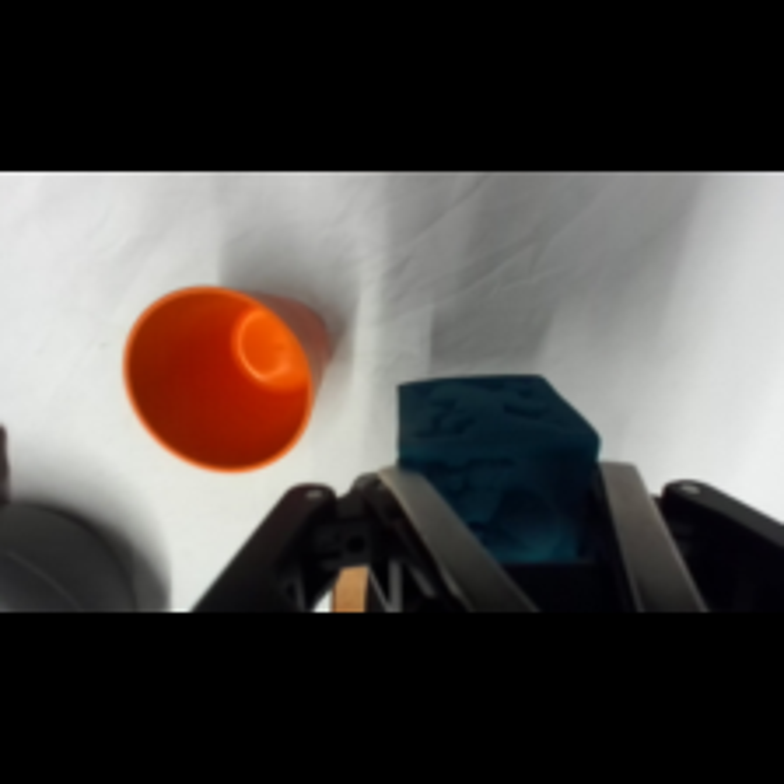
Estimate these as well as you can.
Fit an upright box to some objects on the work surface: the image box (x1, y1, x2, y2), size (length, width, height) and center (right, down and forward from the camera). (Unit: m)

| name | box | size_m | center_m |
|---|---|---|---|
| orange cup | [126, 287, 329, 472] | [0.078, 0.074, 0.081] | [-0.068, -0.012, 0.209] |

